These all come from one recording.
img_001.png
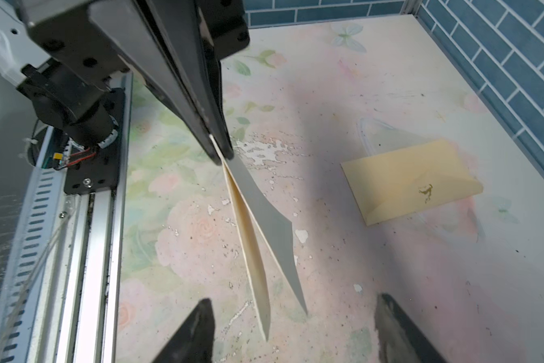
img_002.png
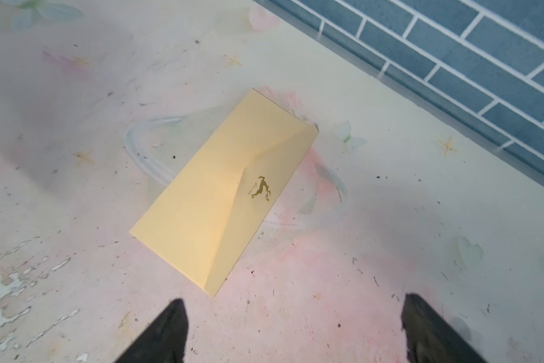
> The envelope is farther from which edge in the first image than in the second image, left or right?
Left.
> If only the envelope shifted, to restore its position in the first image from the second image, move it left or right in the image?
Right.
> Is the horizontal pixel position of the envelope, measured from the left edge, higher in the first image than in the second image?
Yes.
